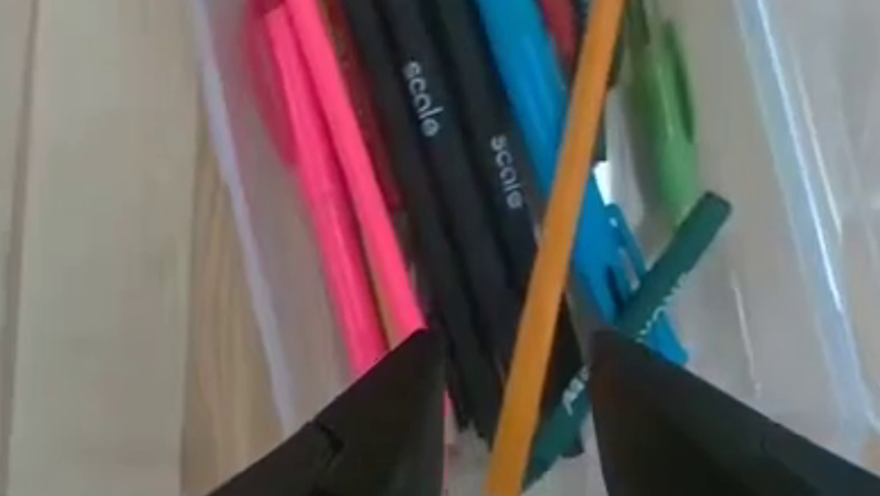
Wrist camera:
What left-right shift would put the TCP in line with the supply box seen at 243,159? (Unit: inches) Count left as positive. +2.6
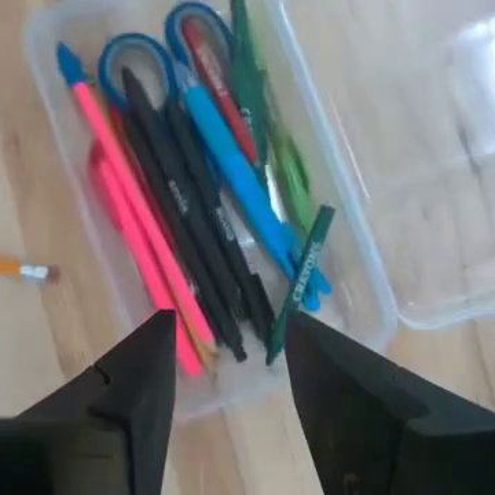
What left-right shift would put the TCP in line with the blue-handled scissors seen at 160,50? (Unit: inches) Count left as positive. +1.1
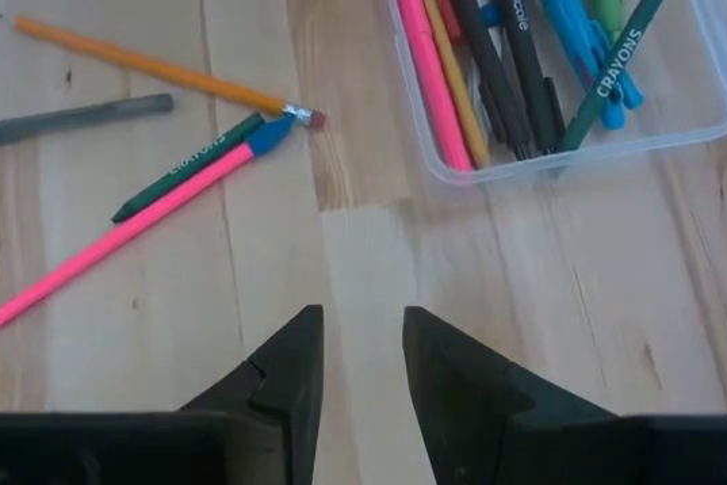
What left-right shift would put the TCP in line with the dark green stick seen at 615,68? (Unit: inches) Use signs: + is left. -4.6
